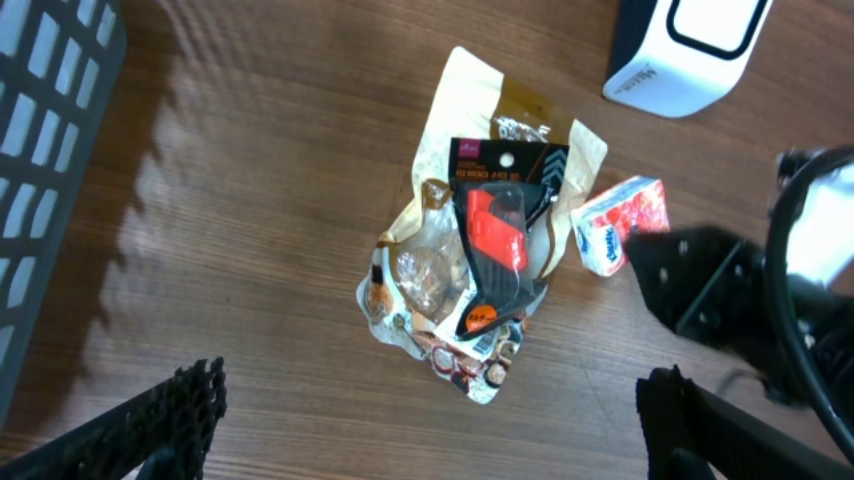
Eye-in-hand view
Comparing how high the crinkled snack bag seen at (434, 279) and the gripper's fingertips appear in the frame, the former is higher.
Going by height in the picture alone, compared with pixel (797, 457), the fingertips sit higher.
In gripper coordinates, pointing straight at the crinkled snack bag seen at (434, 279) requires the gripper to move down.
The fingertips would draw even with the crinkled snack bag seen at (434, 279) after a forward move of 17.9 cm.
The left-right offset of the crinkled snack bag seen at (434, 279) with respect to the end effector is 0.5 cm right.
